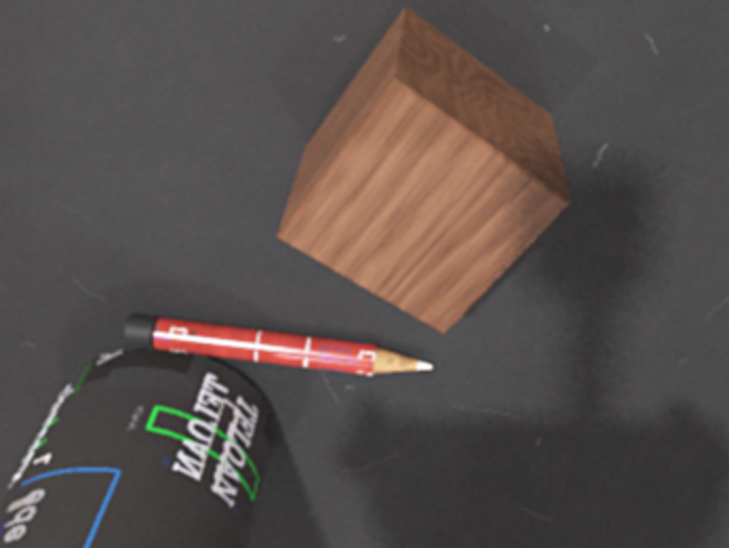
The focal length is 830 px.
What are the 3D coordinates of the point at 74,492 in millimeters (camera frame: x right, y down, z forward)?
(-78, 60, 236)

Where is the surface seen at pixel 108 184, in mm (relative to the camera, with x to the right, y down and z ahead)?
(-74, -26, 256)

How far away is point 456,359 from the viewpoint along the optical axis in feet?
0.931

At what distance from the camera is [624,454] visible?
0.304m

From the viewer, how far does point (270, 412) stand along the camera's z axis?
305 mm

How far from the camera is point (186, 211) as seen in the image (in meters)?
0.259

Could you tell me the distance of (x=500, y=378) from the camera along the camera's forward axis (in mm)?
287

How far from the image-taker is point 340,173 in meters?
0.190

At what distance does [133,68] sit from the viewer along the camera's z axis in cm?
23.4

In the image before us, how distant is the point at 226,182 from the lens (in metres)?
0.252
